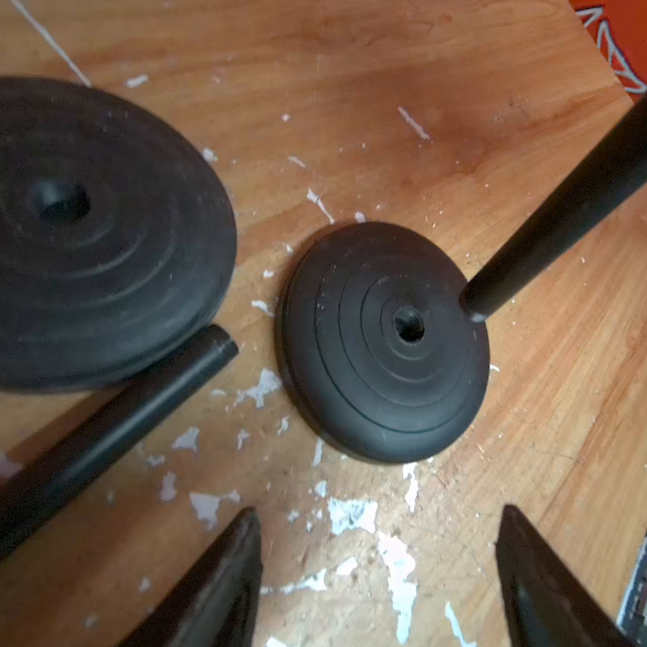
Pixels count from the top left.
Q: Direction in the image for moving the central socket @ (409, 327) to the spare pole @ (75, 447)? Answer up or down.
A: down
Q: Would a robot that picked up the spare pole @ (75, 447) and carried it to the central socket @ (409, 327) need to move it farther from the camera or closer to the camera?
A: farther
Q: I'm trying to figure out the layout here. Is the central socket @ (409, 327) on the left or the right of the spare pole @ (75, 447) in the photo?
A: right
